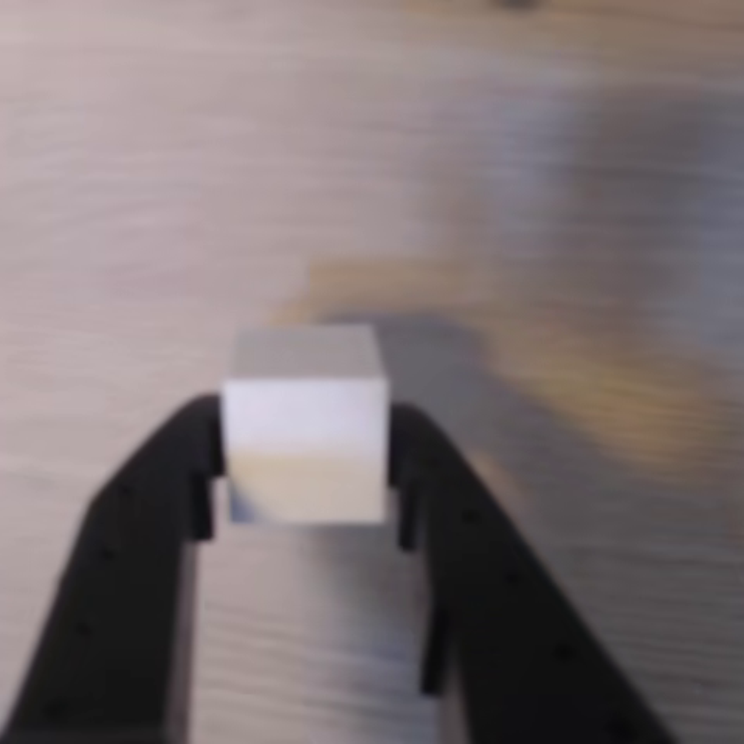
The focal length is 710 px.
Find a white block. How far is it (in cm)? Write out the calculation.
Position in the image: (306, 396)
Edges: (223, 424), (386, 424)
Apparent span = 386 - 223 = 163 px
Physical span ≈ 2.6 cm
Distance = focal length * physical span / apparent span = 710 * 2.6 / 163 = 11.3 cm
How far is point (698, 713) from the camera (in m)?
0.163
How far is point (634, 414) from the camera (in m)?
0.151
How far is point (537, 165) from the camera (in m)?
0.145
